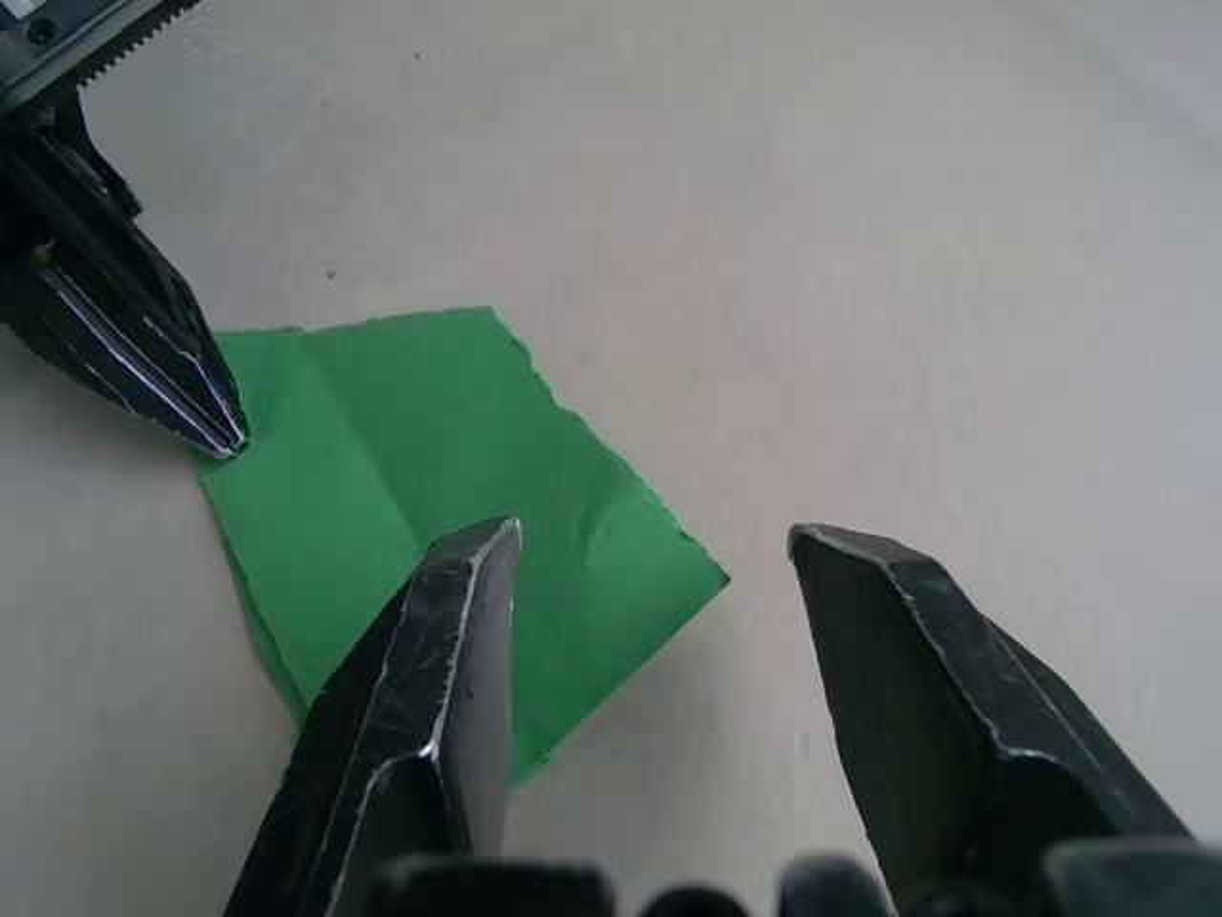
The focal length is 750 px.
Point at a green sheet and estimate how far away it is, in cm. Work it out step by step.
Pixel: (409, 428)
Opposite edges: (263, 655), (552, 399)
Span in the image = √((552 - 263)² + (655 - 399)²) = 386 px
Actual span ≈ 7.4 cm
Depth = focal length · actual span / span in the image = 750 · 7.4 / 386 = 14.4 cm
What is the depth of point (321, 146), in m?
0.197
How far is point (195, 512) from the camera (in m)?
0.160
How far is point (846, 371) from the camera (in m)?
0.141
